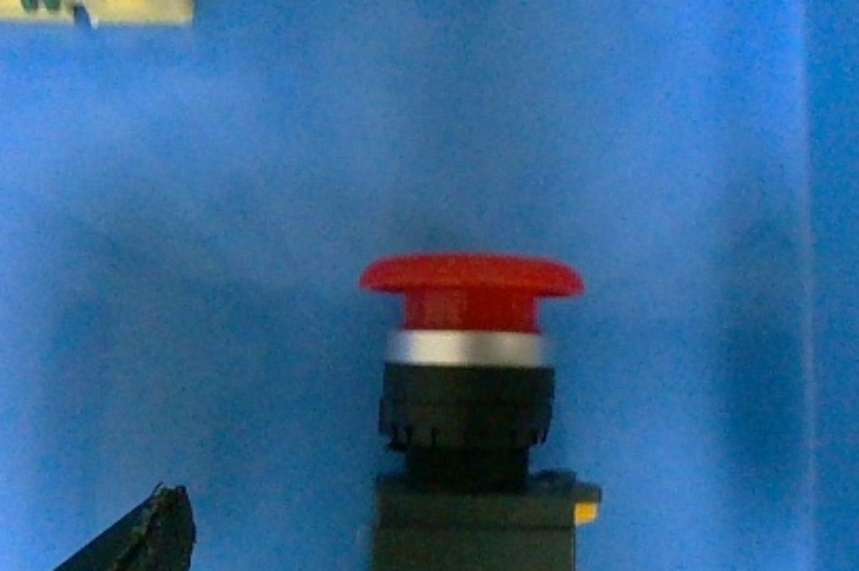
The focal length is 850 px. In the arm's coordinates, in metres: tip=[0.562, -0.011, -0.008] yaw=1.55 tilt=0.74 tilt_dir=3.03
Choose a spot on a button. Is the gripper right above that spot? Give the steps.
Button: pixel (468, 512)
Spot straight below the gripper: (484, 501)
Gap right in the picture ~ -0.003 m
Gap up in the picture ~ -0.002 m
Picture right, in the arm's axes = (cos(yaw), sin(yaw)) = (cos(1.55), sin(1.55)) = (0.021, 1.000)
Picture up, in the arm's axes = (-sin(yaw), cos(yaw)) = (-1.000, 0.021)
Move = gap right * picture right + gap up * picture up = -0.003 * (0.021, 1.000) + (-0.002) * (-1.000, 0.021) = (0.002, -0.003) m
New position = tip + move = (0.562, -0.011) + (0.002, -0.003) = (0.564, -0.014) m
Distance to move = sqrt(0.002**2 + (-0.003)**2) = 0.004 m
Lined up (within 0.02 m)? 0.004 < 0.02, so yes
